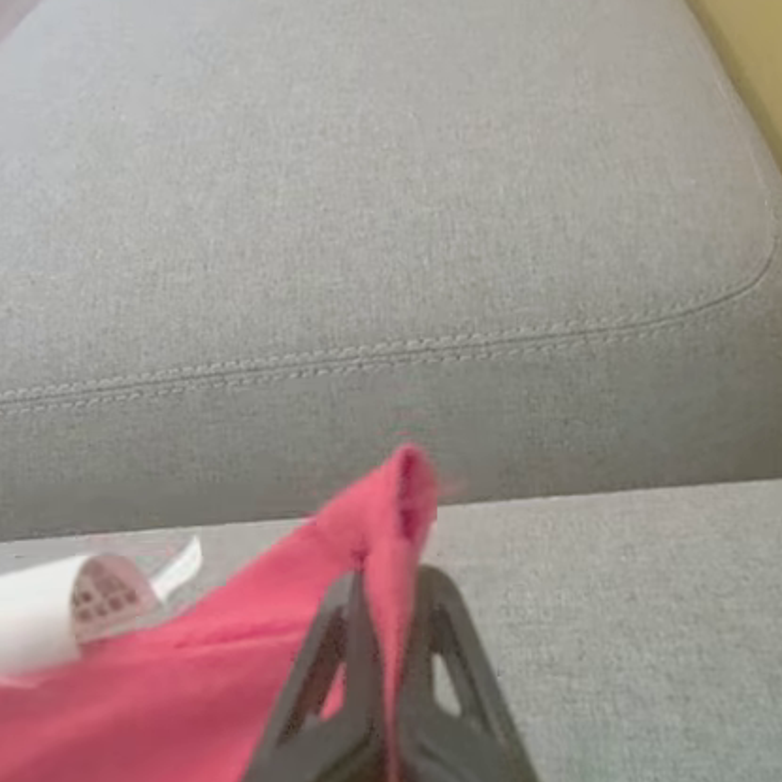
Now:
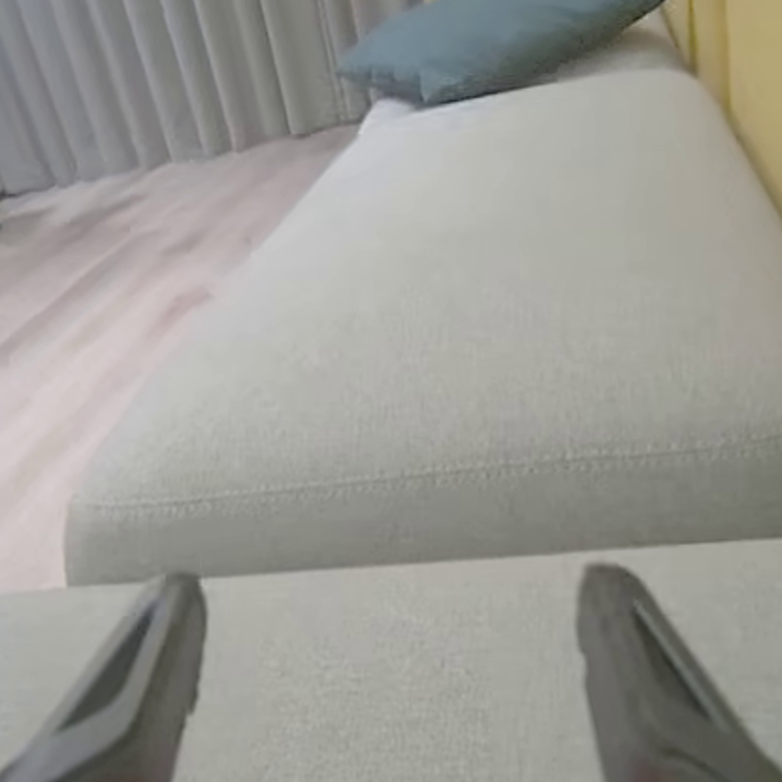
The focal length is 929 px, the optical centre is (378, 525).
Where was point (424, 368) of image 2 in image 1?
[210, 210]
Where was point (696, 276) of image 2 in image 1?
[580, 70]
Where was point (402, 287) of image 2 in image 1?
[186, 86]
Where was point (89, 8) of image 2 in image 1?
out of view
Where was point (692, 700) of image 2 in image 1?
on the gripper
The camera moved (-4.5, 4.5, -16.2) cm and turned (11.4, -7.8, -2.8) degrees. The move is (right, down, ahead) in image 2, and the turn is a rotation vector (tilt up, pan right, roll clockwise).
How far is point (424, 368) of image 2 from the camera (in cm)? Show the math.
Match in image 1: (210, 210)
Lens distortion: small
With the camera's turn undone = (210, 210) rotated by (-11.4, 7.8, 2.8) degrees = (353, 404)
Parallax in x = 353 - 424 = -71 px
Pixels from centre = 353 - 378 = -25 px
Depth = (focal length * move right - pixels from centre * move ahead) / parallax = (929 * (-4.5) - (-25) * (-16.2)) / (-71) = (-4180.5 - 405) / (-71) = -4585.5 / (-71) = 64.6 cm
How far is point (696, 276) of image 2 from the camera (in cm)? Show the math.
Match in image 1: (580, 70)
Lens distortion: small
With the camera's turn undone = (580, 70) rotated by (-11.4, 7.8, 2.8) degrees = (715, 281)
Parallax in x = 715 - 696 = 19 px
Pixels from centre = 715 - 378 = 337 px
Depth = (focal length * move right - pixels from centre * move ahead) / parallax = (929 * (-4.5) - 337 * (-16.2)) / 19 = (-4180.5 - (-5459.4)) / 19 = 1278.9 / 19 = 67.3 cm
